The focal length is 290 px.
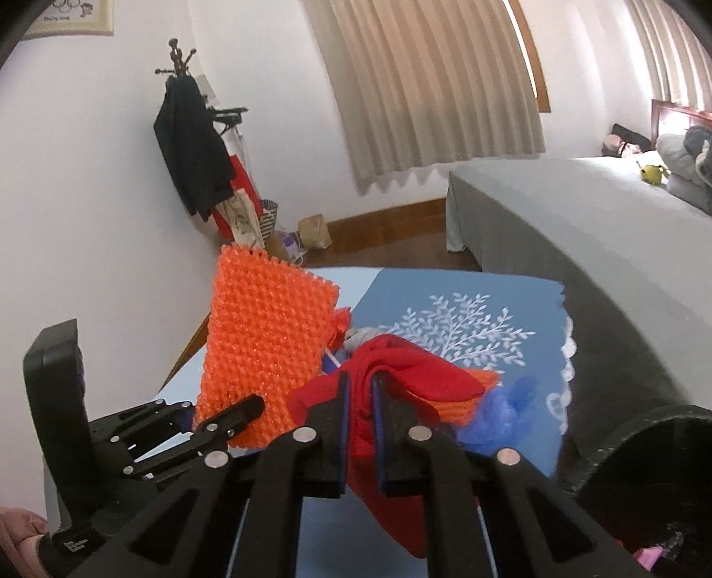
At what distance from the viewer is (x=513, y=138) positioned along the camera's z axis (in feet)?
5.72

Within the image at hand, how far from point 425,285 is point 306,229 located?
189.7 cm

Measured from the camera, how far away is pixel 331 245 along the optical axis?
2.33 m

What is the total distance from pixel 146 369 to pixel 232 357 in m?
1.21

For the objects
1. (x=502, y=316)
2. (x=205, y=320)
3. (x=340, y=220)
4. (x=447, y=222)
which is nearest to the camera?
(x=502, y=316)

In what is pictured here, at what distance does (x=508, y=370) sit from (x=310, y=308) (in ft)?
0.76

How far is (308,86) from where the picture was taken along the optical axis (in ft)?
5.61

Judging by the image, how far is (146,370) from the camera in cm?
98.3

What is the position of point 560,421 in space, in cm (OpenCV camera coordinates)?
(20.8, 13.2, 21.3)

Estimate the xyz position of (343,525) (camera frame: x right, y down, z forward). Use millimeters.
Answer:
(-12, 205, 188)

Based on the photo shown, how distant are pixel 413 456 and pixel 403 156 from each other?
2.15 meters

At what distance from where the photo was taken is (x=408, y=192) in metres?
2.15

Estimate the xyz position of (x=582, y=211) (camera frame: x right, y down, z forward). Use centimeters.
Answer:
(70.9, -25.7, 67.0)

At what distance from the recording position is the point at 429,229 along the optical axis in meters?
2.11

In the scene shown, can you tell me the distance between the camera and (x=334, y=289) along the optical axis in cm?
23.5

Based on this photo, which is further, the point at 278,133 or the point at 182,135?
the point at 278,133

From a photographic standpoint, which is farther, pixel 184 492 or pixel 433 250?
pixel 433 250

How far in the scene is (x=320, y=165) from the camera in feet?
6.74

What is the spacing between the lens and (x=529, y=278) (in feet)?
1.34

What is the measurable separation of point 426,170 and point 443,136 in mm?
312

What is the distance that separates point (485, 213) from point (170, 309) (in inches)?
61.14

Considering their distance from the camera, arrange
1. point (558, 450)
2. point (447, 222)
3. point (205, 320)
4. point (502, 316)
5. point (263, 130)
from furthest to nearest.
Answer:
point (263, 130), point (447, 222), point (205, 320), point (502, 316), point (558, 450)

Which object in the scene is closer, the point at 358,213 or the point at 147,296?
the point at 147,296
